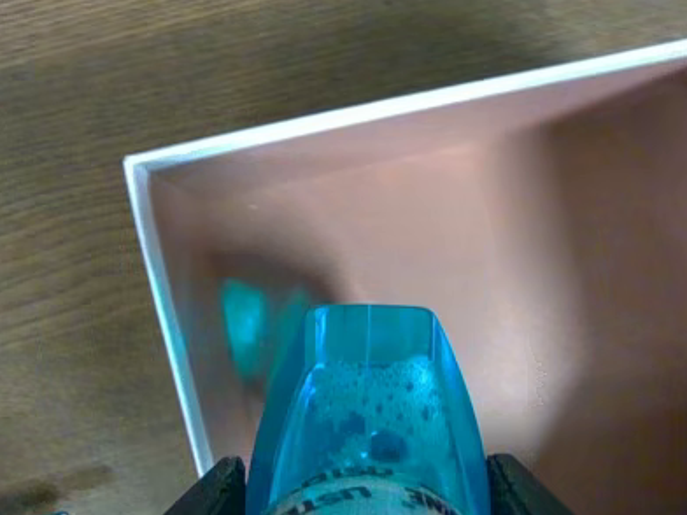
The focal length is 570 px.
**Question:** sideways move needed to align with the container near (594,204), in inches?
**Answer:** My estimate is 3.9 in to the right.

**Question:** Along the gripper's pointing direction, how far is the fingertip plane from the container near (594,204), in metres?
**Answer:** 0.171 m ahead.

